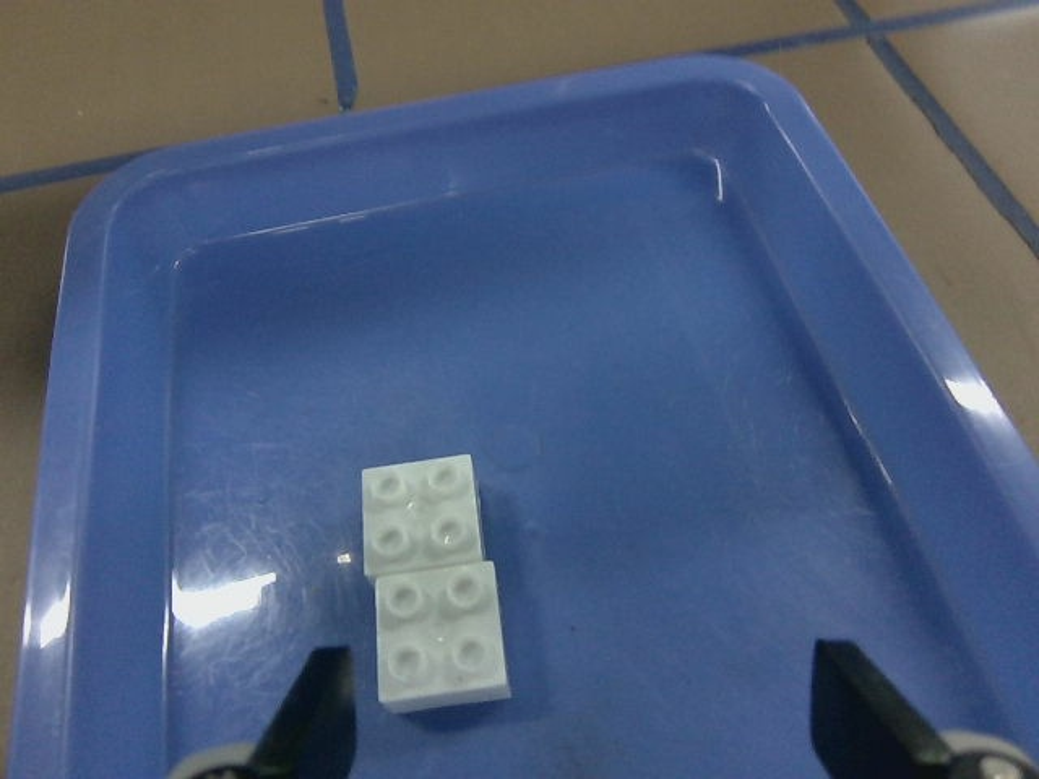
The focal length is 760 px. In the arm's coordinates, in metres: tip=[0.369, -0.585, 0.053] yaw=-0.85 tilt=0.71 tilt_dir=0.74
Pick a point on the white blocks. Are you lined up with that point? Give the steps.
White blocks: pixel (426, 581)
Where the gripper would land if lowered vertically: (572, 710)
Gap right in the picture ≈ -0.038 m
Gap up in the picture ≈ 0.028 m
Picture right, in the arm's axes = (cos(yaw), sin(yaw)) = (cos(-0.85), sin(-0.85)) = (0.660, -0.751)
Picture up, in the arm's axes = (-sin(yaw), cos(yaw)) = (0.751, 0.660)
Move = gap right · picture right + gap up · picture up = -0.038 · (0.660, -0.751) + 0.028 · (0.751, 0.660) = (-0.004, 0.047) m
Target = tip + move = (0.369, -0.585) + (-0.004, 0.047) = (0.365, -0.538) m
Distance to move = √((-0.004)² + 0.047²) = 0.047 m
Lined up (within 0.02 m)? 0.047 ≥ 0.02, so no
